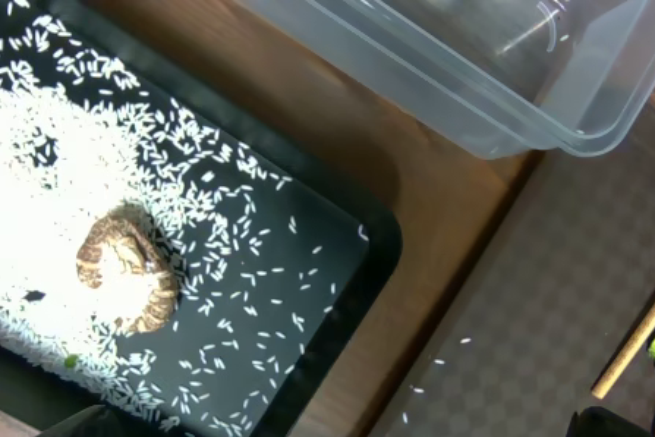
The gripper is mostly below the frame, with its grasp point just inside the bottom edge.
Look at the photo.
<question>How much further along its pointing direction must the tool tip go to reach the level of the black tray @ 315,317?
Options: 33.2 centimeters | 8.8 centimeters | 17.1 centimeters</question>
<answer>17.1 centimeters</answer>
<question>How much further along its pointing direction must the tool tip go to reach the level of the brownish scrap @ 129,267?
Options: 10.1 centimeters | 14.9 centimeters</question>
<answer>14.9 centimeters</answer>
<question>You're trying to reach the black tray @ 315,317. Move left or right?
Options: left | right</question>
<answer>left</answer>
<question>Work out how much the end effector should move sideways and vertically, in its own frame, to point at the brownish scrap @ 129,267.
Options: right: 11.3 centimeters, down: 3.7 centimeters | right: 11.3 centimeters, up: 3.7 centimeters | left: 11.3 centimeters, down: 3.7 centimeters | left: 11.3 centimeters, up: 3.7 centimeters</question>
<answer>left: 11.3 centimeters, down: 3.7 centimeters</answer>
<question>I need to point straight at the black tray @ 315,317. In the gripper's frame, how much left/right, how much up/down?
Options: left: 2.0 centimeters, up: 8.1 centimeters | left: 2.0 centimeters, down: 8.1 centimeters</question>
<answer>left: 2.0 centimeters, down: 8.1 centimeters</answer>
